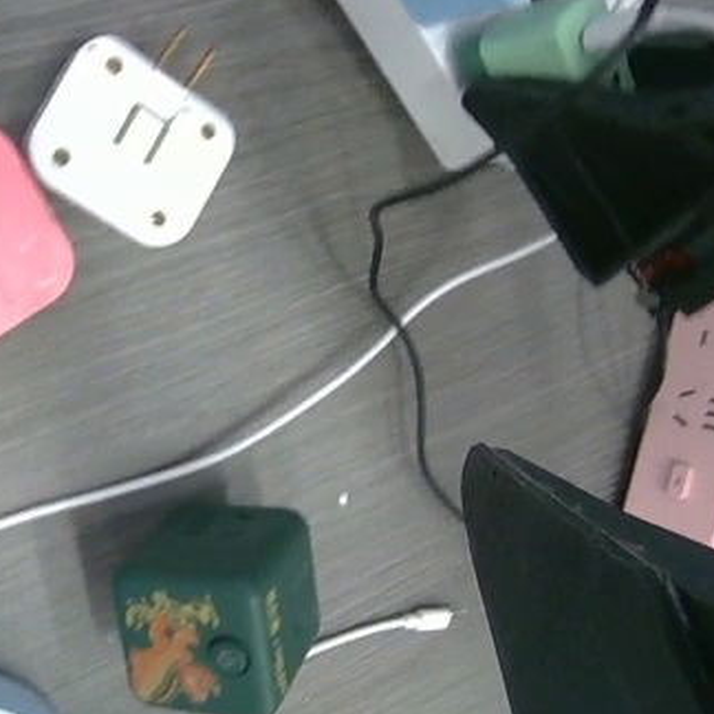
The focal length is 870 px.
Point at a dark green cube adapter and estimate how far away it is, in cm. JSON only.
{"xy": [219, 607], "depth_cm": 28.4}
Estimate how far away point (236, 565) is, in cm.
28.8
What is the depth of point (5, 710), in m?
0.302
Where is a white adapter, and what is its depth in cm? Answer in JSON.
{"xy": [126, 139], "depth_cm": 29.7}
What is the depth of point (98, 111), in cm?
29.1
